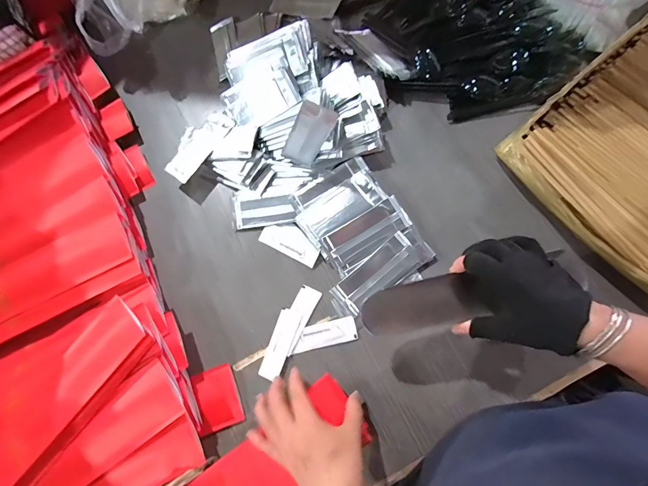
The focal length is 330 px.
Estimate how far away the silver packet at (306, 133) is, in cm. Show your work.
Opposite edges: (321, 106), (297, 164)
Real size ≈ 8.6 cm
Size in the image = sqrt((321 - 297)^2 + (164 - 106)^2) = 63 px
Distance from the camera = focal length * real size / size in the image = 330 * 8.6 / 63 = 45.0 cm
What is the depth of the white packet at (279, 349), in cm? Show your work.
Opposite edges: (294, 310), (266, 379)
Real size ≈ 10.1 cm
Size in the image = sqrt((294 - 266)^2 + (379 - 310)^2) = 74 px
Distance from the camera = focal length * real size / size in the image = 330 * 10.1 / 74 = 45.0 cm
